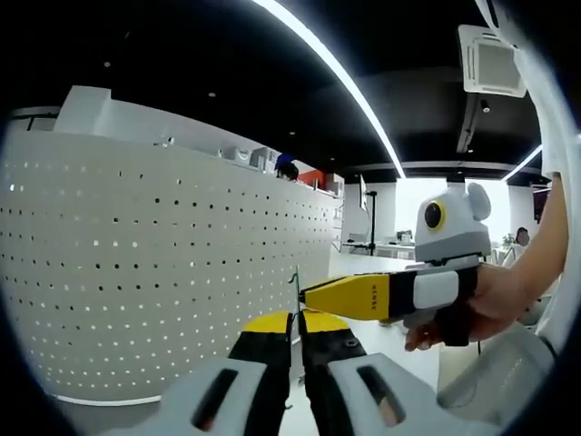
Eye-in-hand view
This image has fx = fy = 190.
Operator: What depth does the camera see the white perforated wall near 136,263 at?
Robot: Measured from the camera, the white perforated wall near 136,263 is 16.3 cm away.
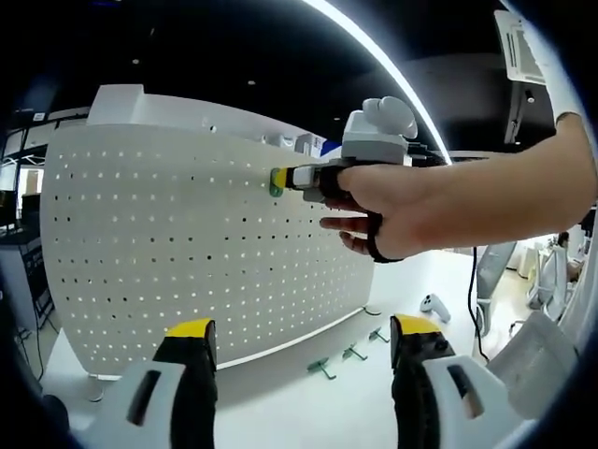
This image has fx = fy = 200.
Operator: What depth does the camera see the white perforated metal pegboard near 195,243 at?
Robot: Measured from the camera, the white perforated metal pegboard near 195,243 is 23.0 cm away.
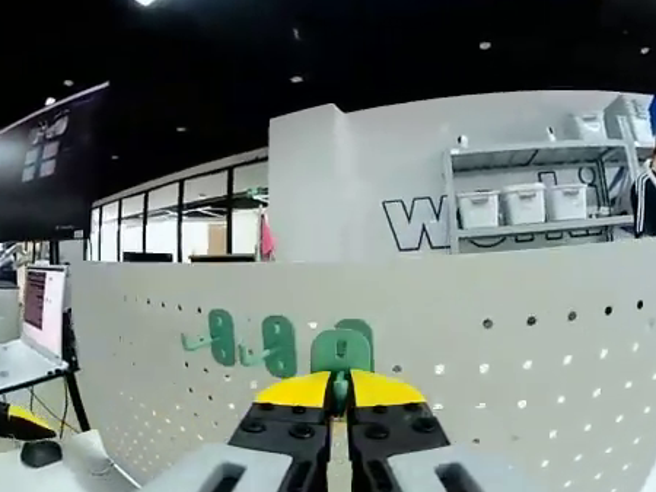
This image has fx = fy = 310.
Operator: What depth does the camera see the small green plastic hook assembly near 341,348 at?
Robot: Measured from the camera, the small green plastic hook assembly near 341,348 is 12.9 cm away.
